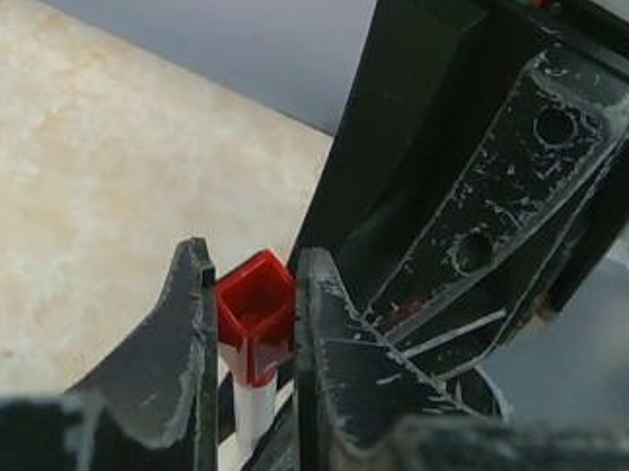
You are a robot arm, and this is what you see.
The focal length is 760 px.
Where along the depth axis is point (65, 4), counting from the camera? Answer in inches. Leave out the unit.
29.3
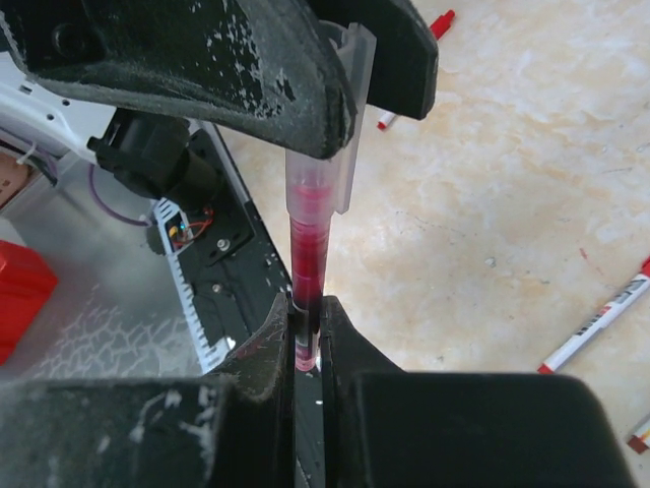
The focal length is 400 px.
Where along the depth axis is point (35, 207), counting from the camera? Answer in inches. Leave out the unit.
26.4
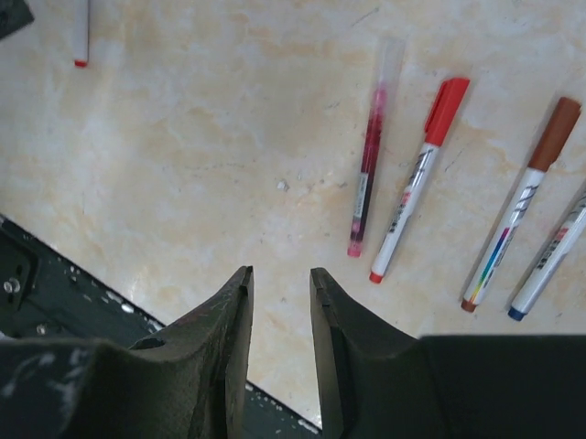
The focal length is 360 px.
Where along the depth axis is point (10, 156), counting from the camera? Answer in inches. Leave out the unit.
12.4
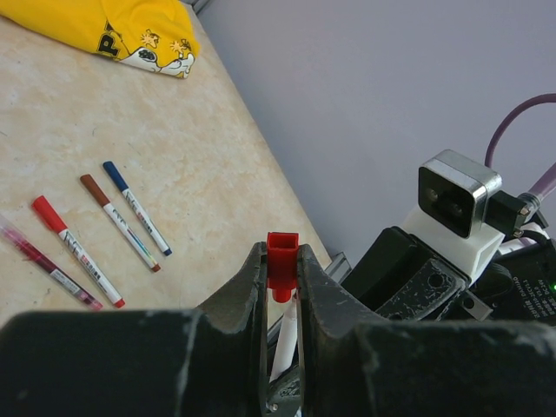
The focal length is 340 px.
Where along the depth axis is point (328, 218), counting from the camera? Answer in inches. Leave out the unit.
32.2
